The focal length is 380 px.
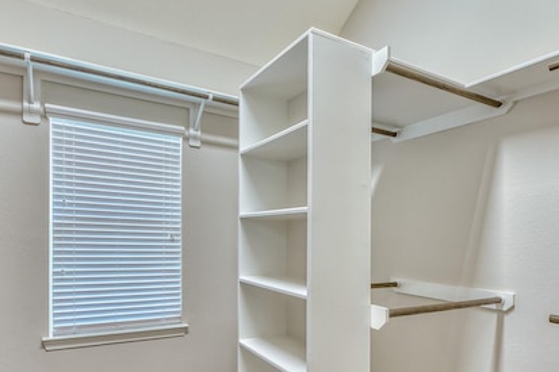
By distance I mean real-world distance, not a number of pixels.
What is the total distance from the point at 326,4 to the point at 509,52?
4.34ft

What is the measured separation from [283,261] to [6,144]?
1.70 metres

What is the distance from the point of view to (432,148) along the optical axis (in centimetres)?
220

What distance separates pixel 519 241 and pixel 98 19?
2.64 m

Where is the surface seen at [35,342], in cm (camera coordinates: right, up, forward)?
(-143, -92, 206)

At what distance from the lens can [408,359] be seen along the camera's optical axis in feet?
7.32

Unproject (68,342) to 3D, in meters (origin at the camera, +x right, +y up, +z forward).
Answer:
(-1.27, -0.94, 2.13)

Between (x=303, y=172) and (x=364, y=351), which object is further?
(x=303, y=172)

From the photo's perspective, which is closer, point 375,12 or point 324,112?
point 324,112

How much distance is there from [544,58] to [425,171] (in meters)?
0.86

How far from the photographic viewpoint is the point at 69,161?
2.25 metres

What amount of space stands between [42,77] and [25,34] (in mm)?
257

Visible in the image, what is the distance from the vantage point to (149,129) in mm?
2502

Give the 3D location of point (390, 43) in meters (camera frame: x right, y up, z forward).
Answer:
(0.70, 0.89, 2.56)

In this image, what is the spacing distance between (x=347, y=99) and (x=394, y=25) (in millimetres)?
1360

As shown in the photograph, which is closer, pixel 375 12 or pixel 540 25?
pixel 540 25

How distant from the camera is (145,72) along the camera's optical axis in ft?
8.30

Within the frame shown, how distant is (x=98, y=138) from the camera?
236 centimetres

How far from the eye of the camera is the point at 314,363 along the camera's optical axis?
1.29 metres

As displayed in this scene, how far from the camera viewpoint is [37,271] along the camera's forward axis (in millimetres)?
2105

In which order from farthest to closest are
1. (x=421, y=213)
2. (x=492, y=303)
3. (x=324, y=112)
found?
(x=421, y=213), (x=492, y=303), (x=324, y=112)

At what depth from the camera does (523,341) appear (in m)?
1.73

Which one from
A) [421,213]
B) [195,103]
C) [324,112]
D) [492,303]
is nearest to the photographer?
[324,112]
